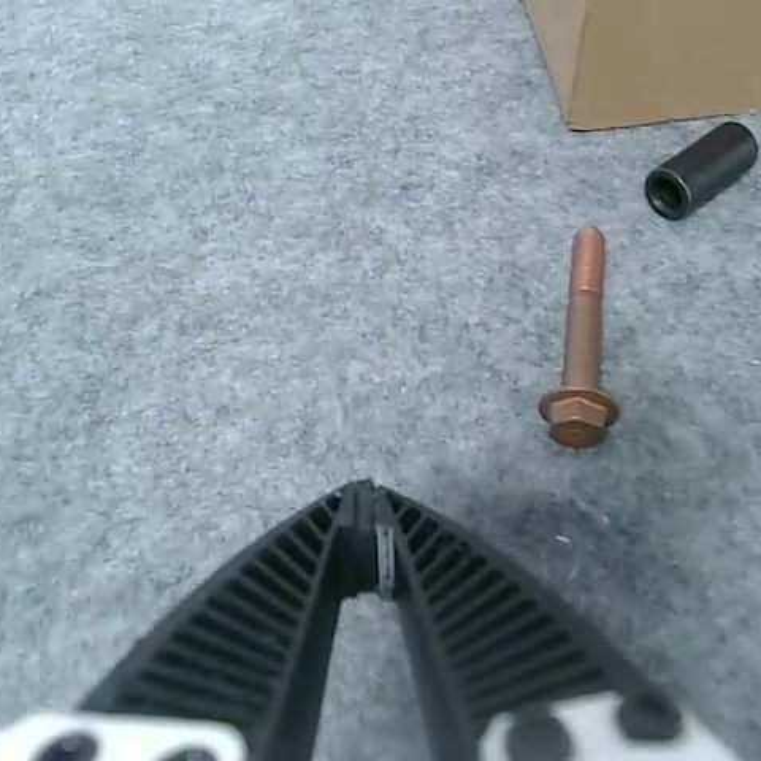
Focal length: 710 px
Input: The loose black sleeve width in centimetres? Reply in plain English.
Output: The loose black sleeve is roughly 1.8 centimetres across.
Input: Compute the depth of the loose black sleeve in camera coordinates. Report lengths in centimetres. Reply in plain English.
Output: From the look of it, the loose black sleeve is 22.5 centimetres from the camera.
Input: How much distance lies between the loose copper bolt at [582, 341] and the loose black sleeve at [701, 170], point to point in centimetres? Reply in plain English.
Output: The straight-line distance between the loose copper bolt and the loose black sleeve is 7.3 centimetres.
